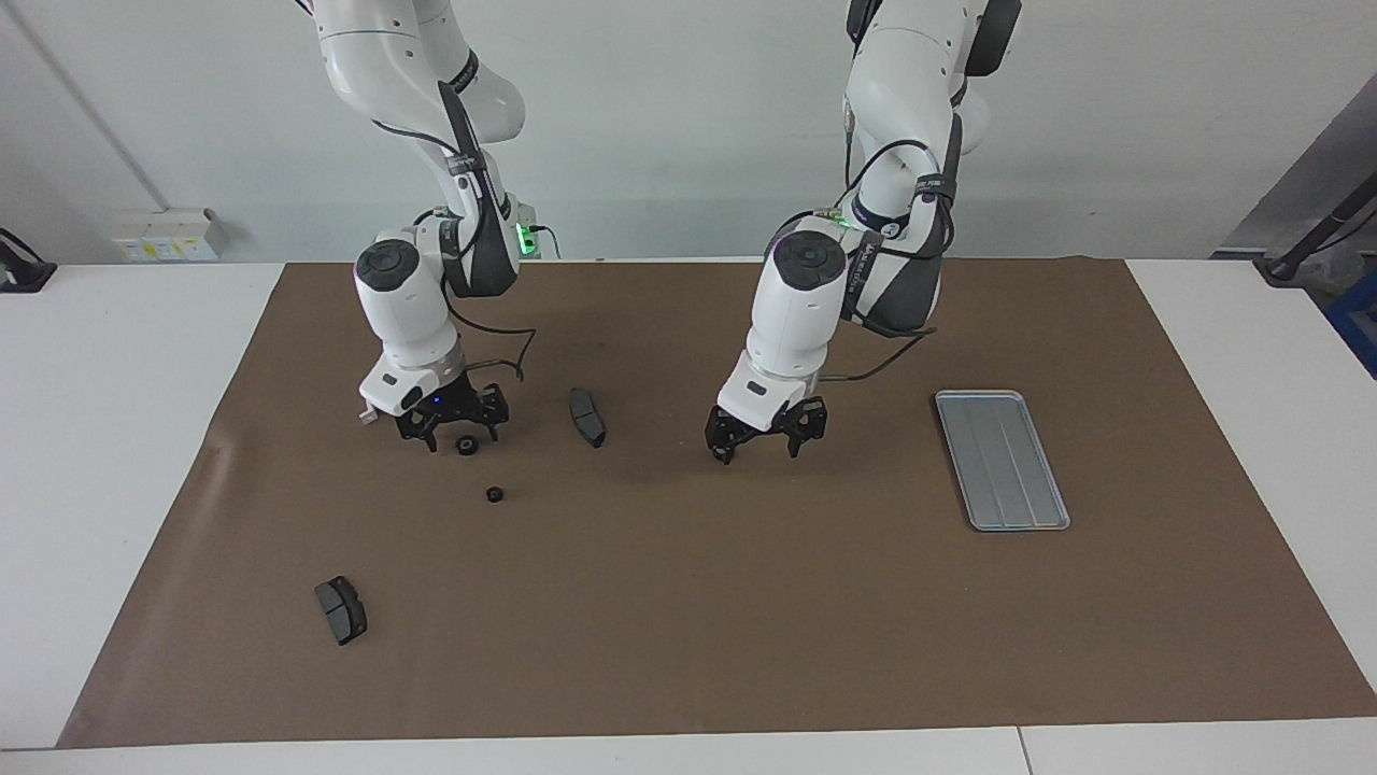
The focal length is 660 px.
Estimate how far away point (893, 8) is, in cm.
72.5
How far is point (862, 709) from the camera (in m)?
0.798
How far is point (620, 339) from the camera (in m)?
1.135
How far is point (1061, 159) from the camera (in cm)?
185.2
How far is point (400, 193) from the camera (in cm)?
184.6
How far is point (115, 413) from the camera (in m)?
1.021
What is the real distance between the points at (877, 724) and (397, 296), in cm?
74.4
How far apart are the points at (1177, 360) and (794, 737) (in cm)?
91.5
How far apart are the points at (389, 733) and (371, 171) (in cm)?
148.7
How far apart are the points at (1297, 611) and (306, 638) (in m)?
1.301
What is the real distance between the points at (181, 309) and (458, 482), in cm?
64.1
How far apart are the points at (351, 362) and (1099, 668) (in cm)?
117.3
